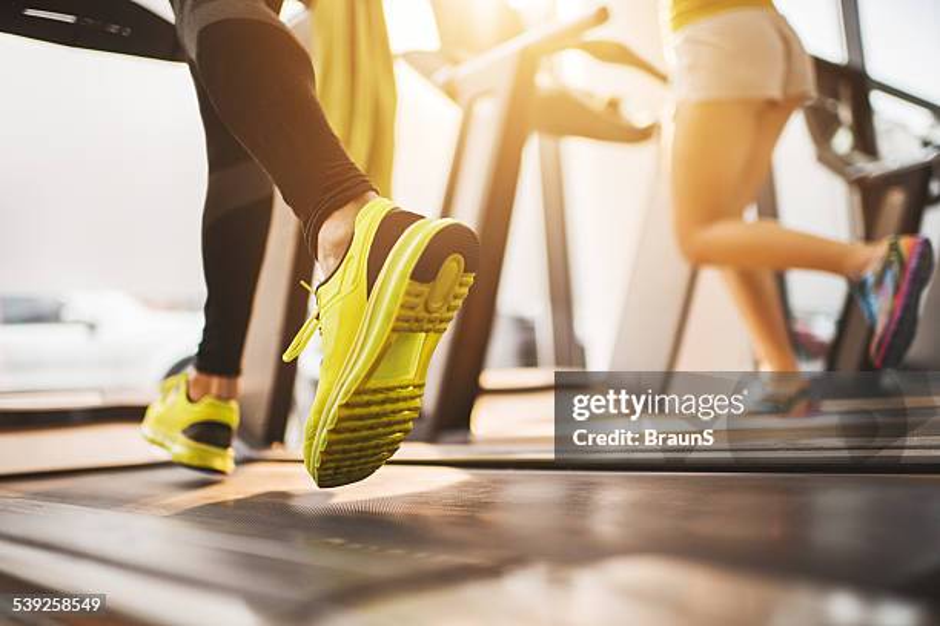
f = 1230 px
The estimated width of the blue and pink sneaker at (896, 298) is 0.10 m.
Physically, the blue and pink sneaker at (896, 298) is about 0.21 m in length.
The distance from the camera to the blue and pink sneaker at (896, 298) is 1.89 m.
